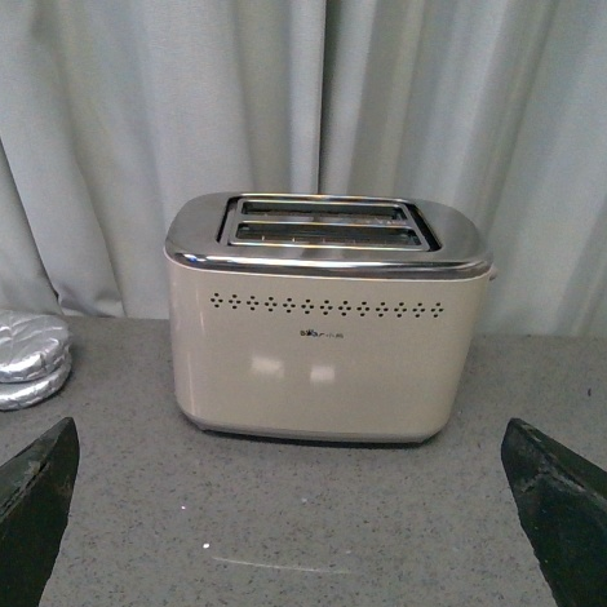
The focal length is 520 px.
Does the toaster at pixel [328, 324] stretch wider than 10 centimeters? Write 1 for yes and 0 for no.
1

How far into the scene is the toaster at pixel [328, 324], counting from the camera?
~38.5 centimeters.

